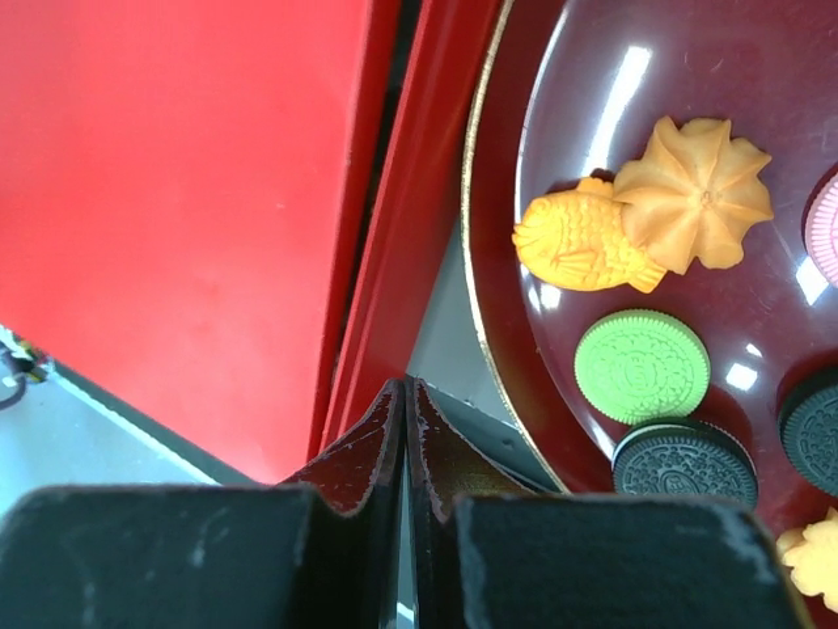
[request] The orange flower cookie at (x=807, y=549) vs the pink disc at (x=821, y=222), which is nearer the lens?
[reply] The pink disc.
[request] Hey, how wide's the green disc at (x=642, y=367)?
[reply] 0.044 m.
